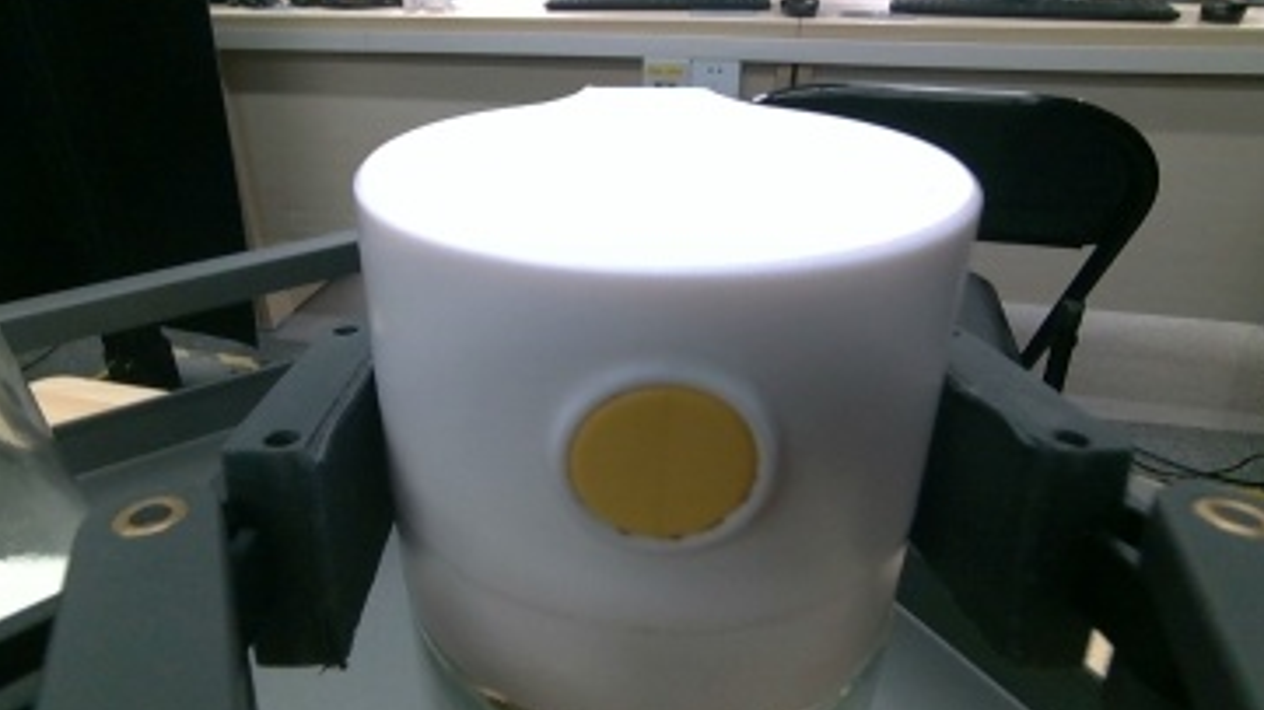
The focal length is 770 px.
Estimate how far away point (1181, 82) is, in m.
1.184
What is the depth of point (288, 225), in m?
1.770
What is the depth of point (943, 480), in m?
0.083
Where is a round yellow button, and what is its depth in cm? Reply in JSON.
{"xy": [660, 473], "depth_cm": 6.3}
